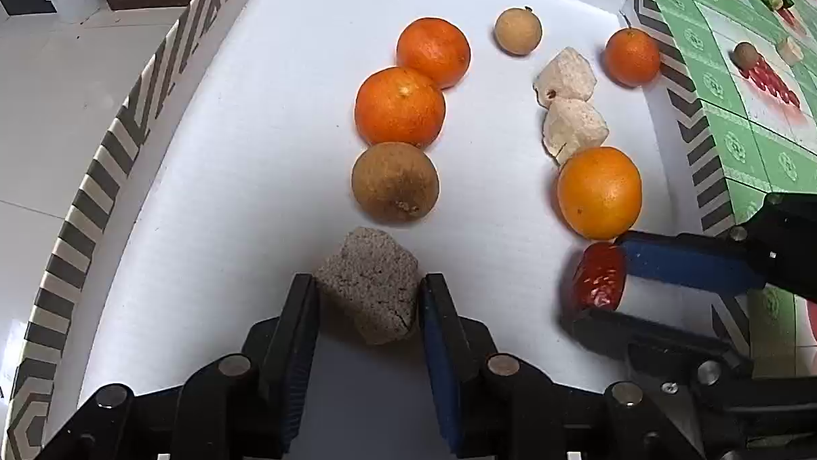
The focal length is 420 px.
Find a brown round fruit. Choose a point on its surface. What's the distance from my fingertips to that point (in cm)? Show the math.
Where the fingertips would meet: pixel (367, 287), depth: about 13.1 cm
Brown round fruit: pixel (393, 179), depth: about 12.6 cm
Ahead = object depth - fingertip depth = 12.6 - 13.1 = -0.5 cm
Right of the fingertips: about 0.8 cm
Down from the fingertips: about -3.5 cm
Straight-line distance = sqrt(ahead^2 + right^2 + down^2) = sqrt((-0.5)^2 + 0.8^2 + (-3.5)^2) = 3.6 cm
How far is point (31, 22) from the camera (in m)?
1.400
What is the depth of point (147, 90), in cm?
12.4
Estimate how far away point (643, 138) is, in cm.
17.7
